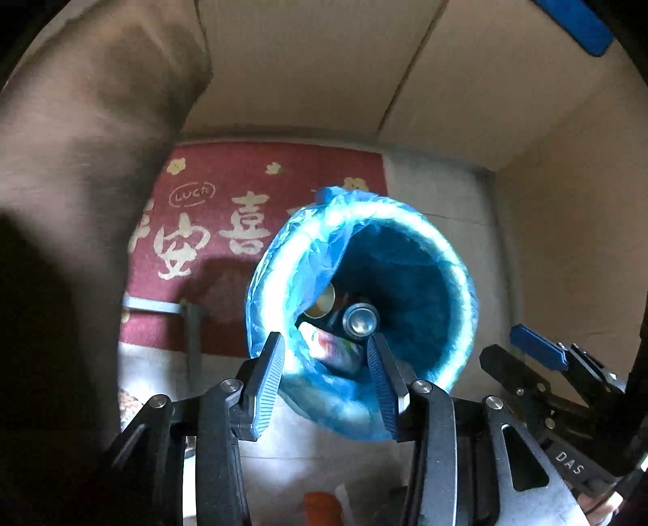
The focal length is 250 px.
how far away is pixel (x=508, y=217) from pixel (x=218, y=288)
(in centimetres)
About 81.9 cm.
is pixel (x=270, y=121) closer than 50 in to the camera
yes
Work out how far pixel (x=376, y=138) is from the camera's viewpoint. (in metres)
About 0.533 m from the camera.
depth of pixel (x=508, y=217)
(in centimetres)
Pixel (x=508, y=217) sits about 59.7 cm away.
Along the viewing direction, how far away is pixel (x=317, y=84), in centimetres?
The camera is 37.8 cm from pixel (x=317, y=84).
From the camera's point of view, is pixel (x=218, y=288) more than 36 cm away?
yes
